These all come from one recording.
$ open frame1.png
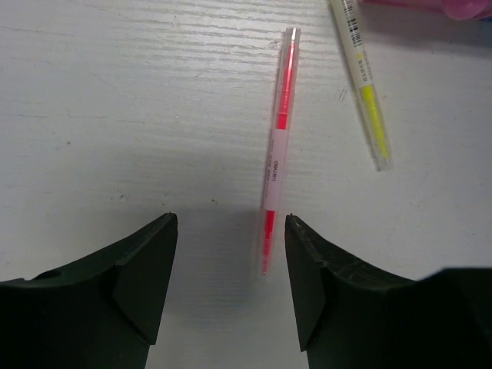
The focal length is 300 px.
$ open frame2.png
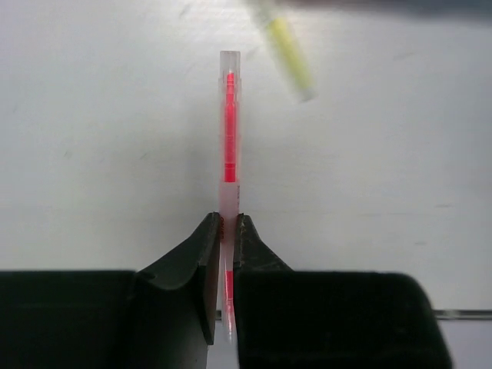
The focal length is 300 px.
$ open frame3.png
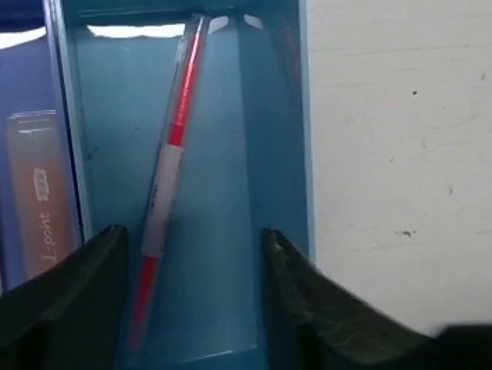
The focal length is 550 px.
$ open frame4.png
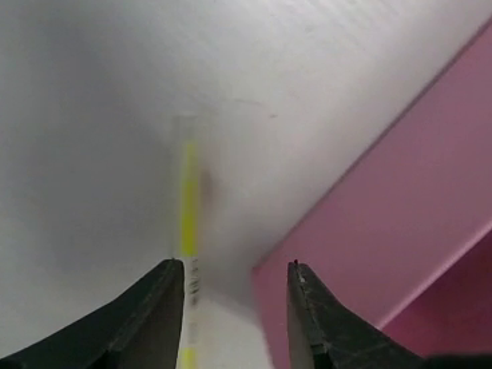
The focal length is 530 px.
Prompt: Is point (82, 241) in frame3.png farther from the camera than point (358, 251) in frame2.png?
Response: No

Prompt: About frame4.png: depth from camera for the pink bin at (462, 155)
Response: 16.2cm

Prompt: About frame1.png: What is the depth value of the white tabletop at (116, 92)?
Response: 16.5cm

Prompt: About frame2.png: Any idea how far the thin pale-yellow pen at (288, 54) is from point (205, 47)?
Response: 5.4cm

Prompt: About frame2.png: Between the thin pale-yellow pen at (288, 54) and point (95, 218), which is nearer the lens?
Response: The thin pale-yellow pen at (288, 54)

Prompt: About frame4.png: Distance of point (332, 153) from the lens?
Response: 20.4cm

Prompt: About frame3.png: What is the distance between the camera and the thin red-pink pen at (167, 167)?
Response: 23.1cm

